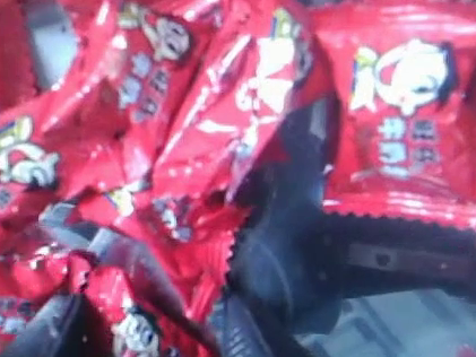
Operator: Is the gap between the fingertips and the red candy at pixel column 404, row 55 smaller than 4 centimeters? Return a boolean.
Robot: False
